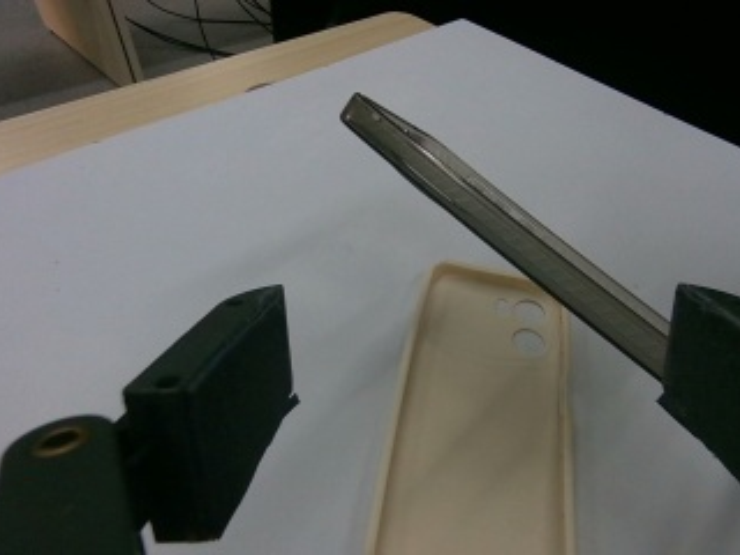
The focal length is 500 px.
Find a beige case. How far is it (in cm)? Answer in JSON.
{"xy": [475, 479], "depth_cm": 21.7}
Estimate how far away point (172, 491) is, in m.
0.07
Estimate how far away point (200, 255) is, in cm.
28.2
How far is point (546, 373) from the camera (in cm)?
25.9
